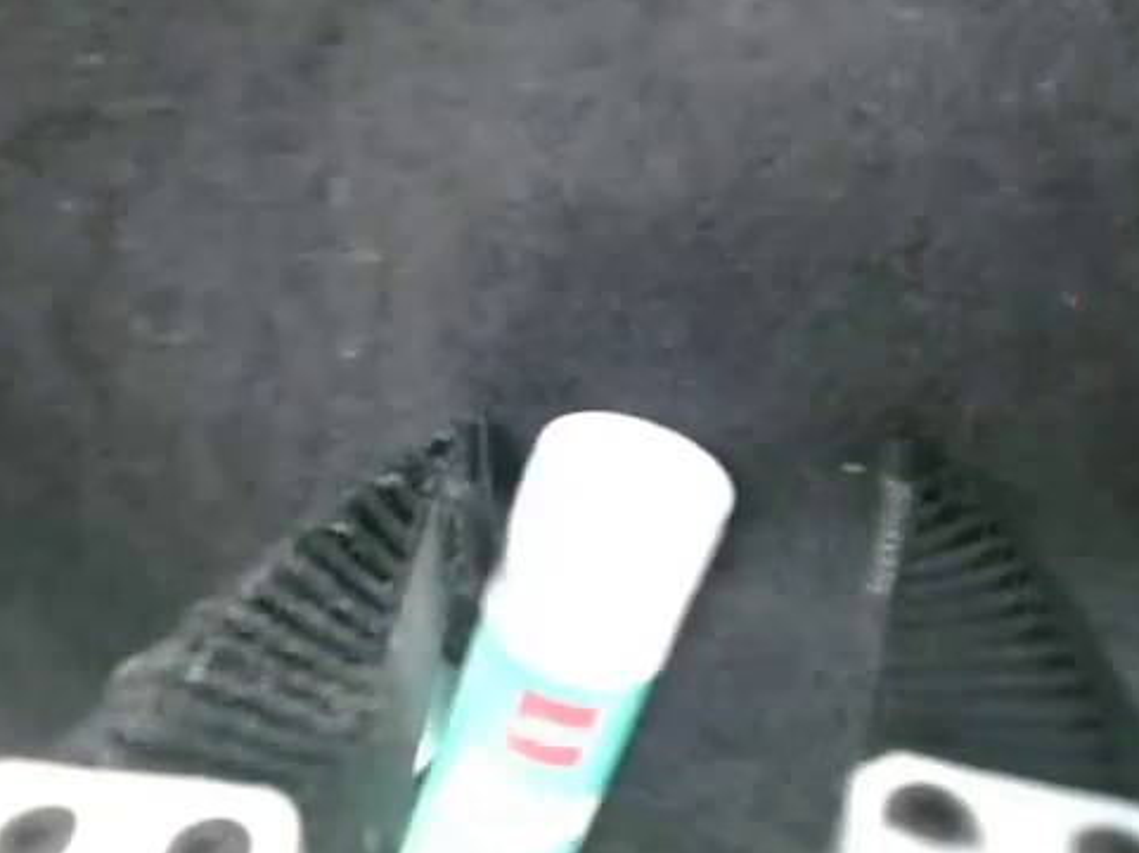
Operator: Please work out how wide the white cap at (621, 505) is. In m, please.
Robot: approximately 0.022 metres
Operator: Tell me the distance from the viewpoint to the white cap at (621, 505). In m, please.
Robot: approximately 0.115 metres
